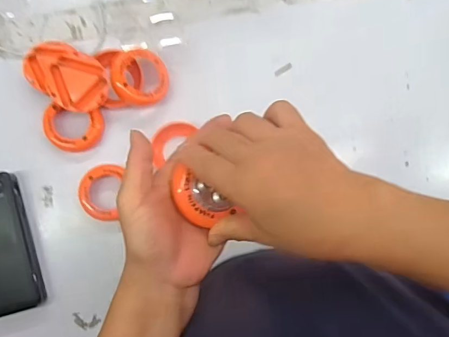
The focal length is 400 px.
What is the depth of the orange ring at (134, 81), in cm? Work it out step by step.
Edge pixels: (109, 77), (169, 77)
Real size ≈ 7.0 cm
Apparent size = 169 − 109 = 60 px
Depth = focal length × real size / apparent size = 400 × 7.0 / 60 = 46.7 cm
